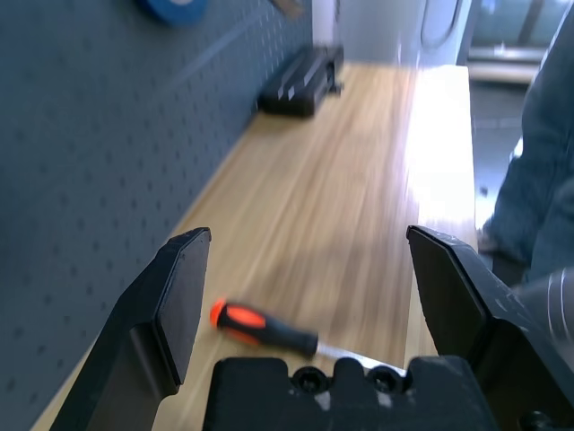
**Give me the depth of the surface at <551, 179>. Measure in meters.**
0.786 m.

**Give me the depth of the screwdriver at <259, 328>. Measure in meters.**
0.259 m.

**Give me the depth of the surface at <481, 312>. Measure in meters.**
0.078 m.

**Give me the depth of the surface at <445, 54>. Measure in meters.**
0.909 m.

